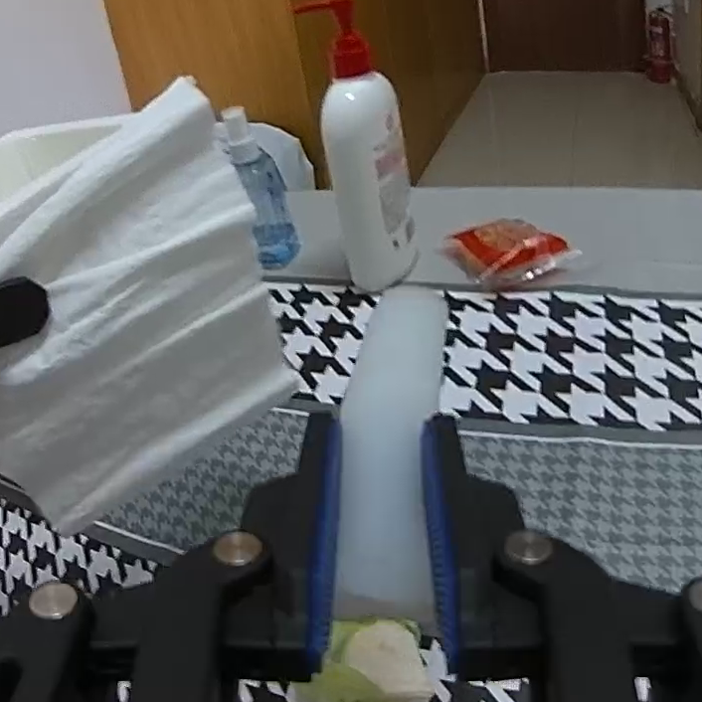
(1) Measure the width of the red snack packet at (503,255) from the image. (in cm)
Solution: 7.3 cm.
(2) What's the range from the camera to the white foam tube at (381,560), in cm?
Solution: 9.1 cm.
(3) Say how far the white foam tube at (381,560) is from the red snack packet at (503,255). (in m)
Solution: 0.326 m.
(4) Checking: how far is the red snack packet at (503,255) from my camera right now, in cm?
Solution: 40.1 cm.
